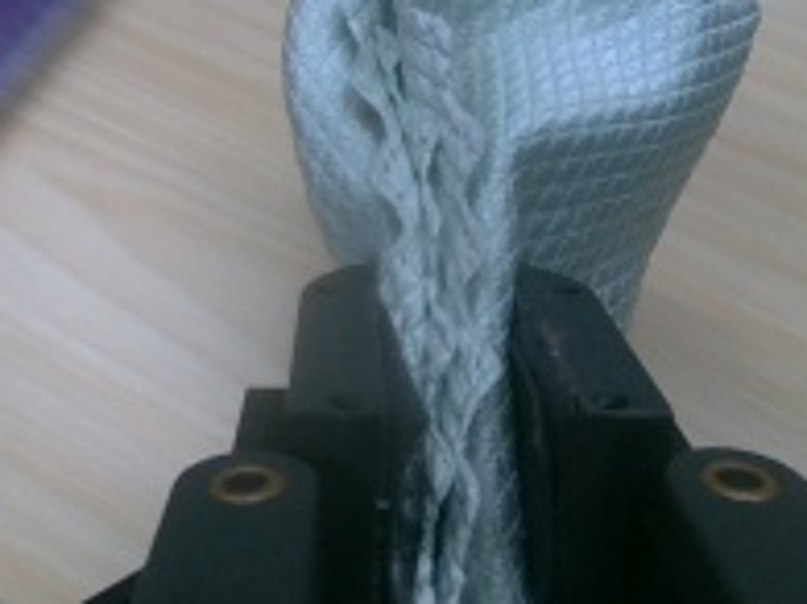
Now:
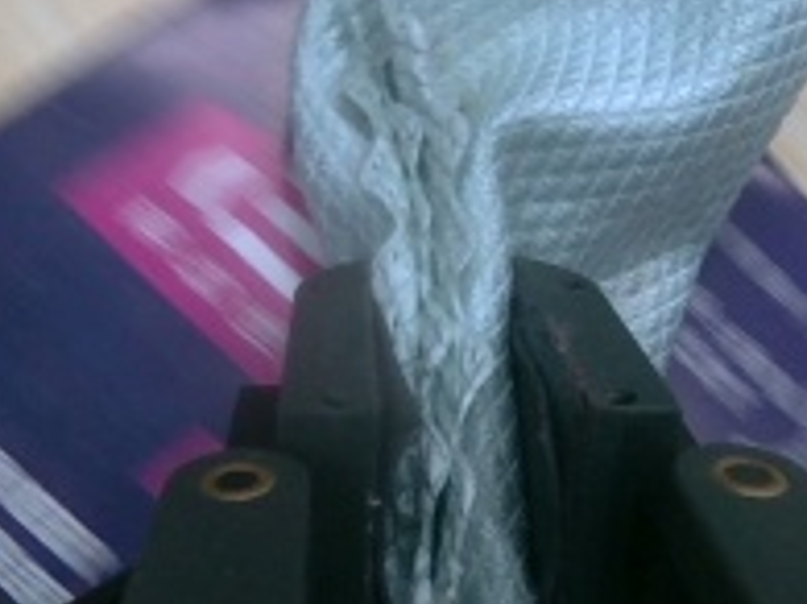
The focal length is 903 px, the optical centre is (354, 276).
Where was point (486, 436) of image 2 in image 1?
moved
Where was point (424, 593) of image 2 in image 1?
moved
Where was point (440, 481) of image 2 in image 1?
moved
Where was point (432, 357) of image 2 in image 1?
moved
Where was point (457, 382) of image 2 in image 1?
moved
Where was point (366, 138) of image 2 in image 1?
moved
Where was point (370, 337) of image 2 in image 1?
on the gripper
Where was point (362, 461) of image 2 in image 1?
on the gripper
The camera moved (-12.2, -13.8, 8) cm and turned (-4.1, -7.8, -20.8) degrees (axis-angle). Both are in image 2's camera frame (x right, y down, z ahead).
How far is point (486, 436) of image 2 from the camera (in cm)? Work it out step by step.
Match in image 1: it moved, so can't triangulate
Depth by eye ≈ 8.3 cm
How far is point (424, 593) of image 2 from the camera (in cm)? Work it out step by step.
Match in image 1: it moved, so can't triangulate
Depth by eye ≈ 7.9 cm
